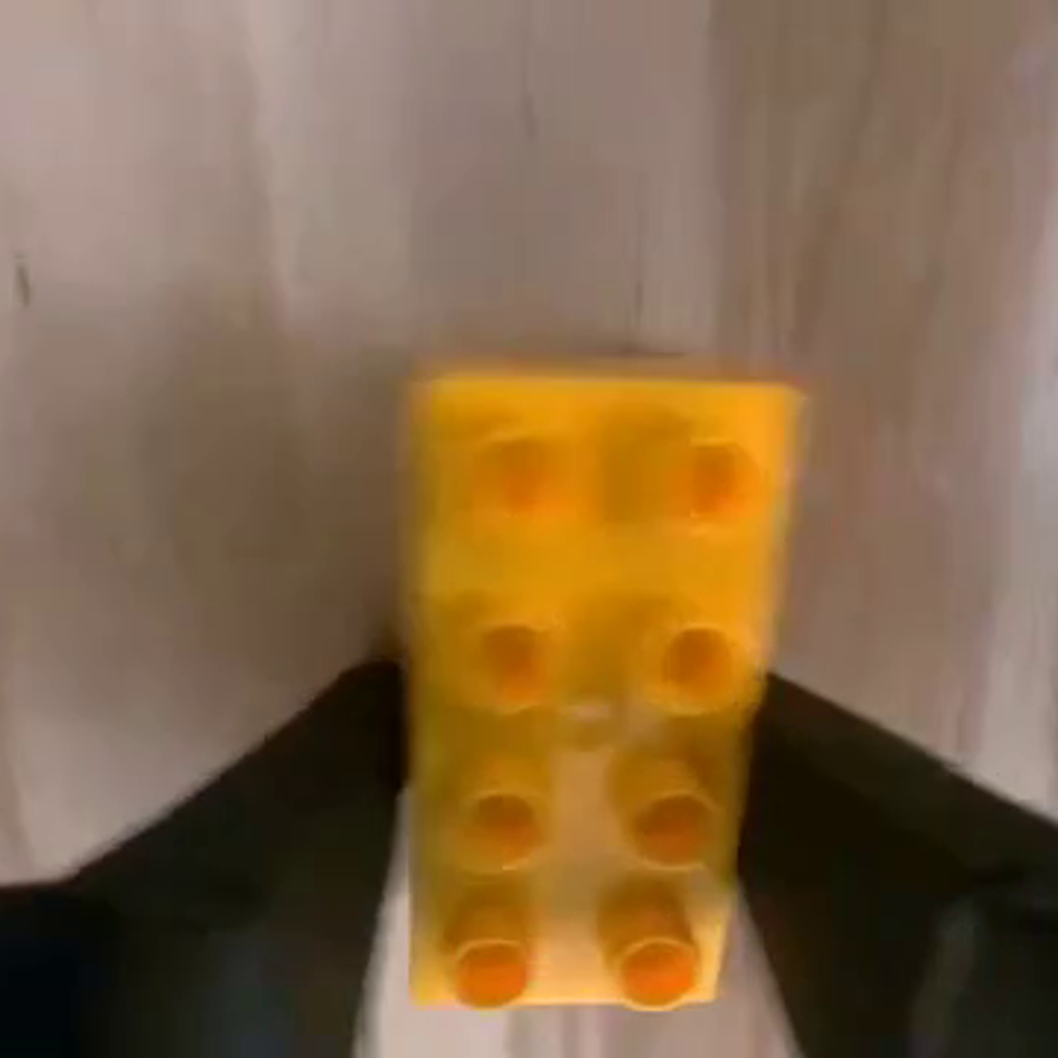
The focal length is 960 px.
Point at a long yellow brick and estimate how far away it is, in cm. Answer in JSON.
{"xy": [601, 677], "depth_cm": 8.7}
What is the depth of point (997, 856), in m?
0.062
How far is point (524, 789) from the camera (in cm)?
8.9
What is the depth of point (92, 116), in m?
0.083
